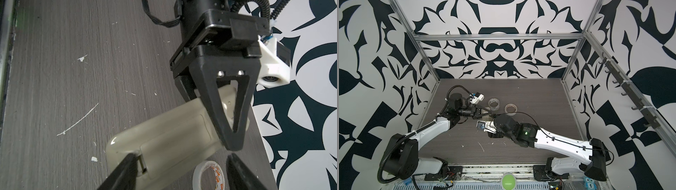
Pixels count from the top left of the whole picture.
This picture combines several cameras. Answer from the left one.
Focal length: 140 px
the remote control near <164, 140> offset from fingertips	left 0.5 inches, then up 0.0 inches, then forward 0.6 inches
